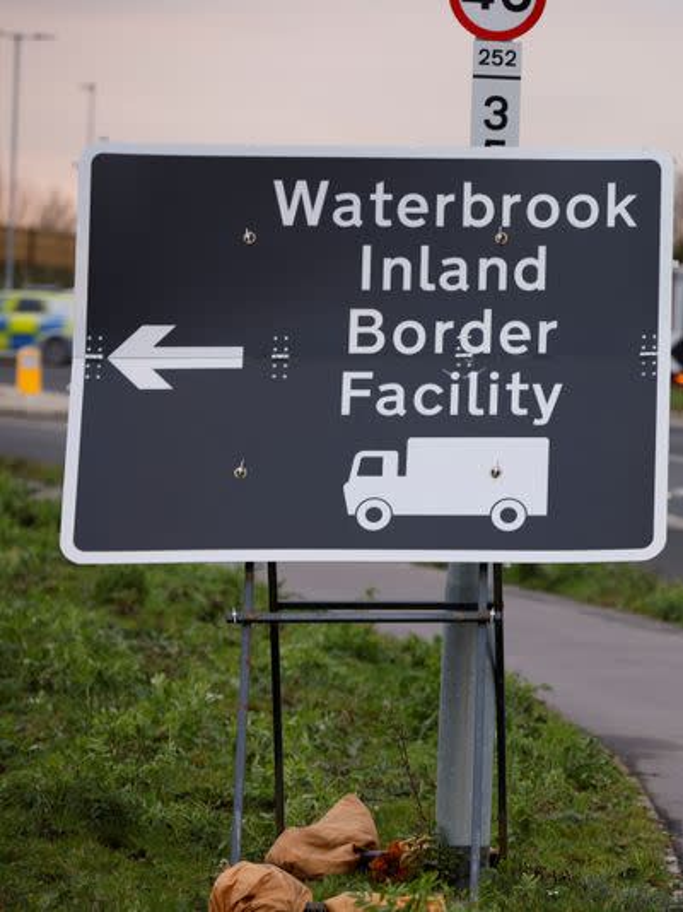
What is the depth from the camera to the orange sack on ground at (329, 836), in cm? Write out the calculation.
Edge pixels: (266, 862), (366, 804)
Actual size parallel to the image plane ≈ 35.3 cm
Size in pixels = sqrt((366 - 266)^2 + (862 - 804)^2) = 116 px
Focal length ≈ 5320 px
Depth = focal length * actual size / size in pixels = 5320 * 35.3 / 116 = 1618.9 cm
